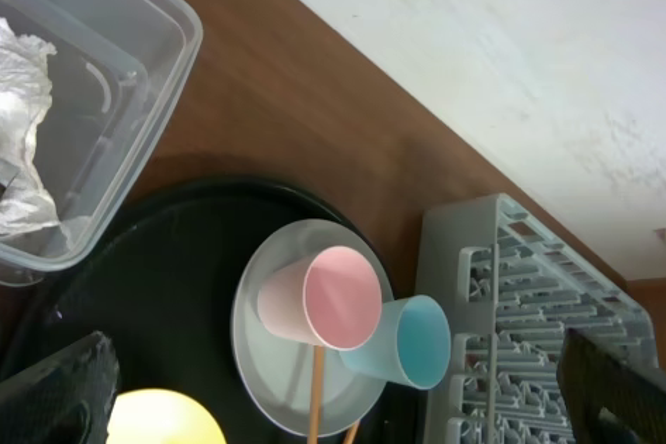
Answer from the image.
> How far forward until the jaws are level with the pink cup at column 320, row 296, in cm? Answer in JSON.
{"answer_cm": 20.3}
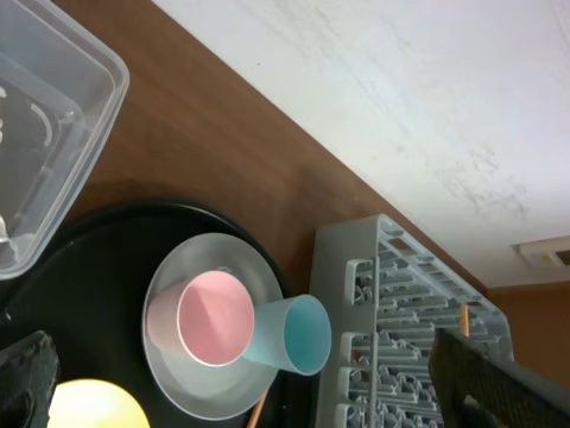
> How far forward until the jaws are level with the pink cup at column 200, row 320, in cm? Answer in JSON.
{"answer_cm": 18.8}
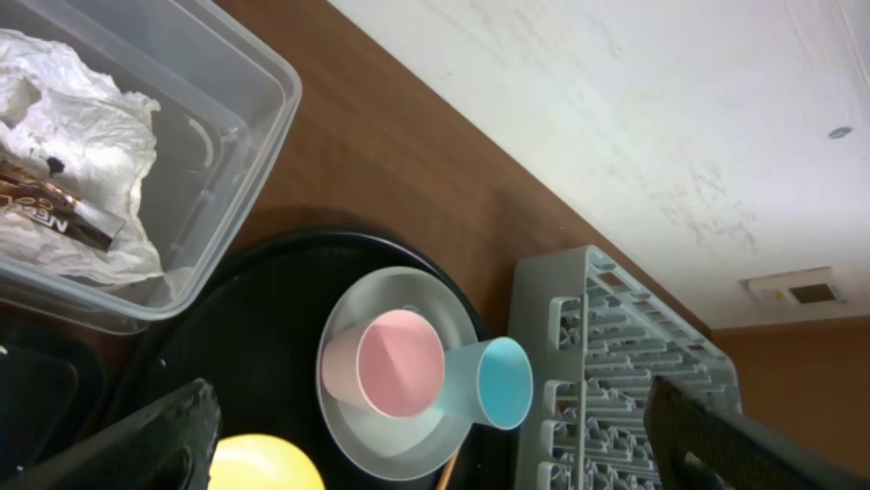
> How far forward until the jaws are level with the pink cup at column 382, row 366, in cm? Answer in JSON.
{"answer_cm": 18.7}
